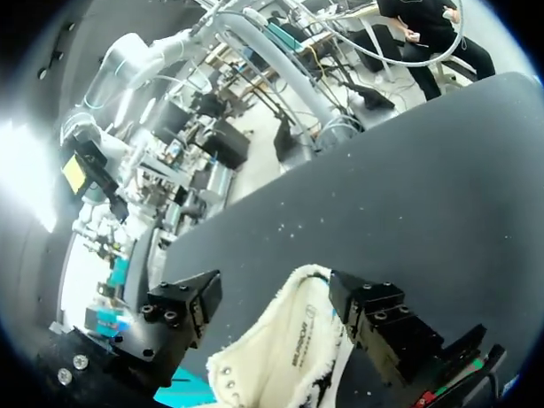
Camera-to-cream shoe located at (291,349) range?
14 cm.
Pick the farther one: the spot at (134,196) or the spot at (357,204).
The spot at (134,196).
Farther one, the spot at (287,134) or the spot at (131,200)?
The spot at (131,200).
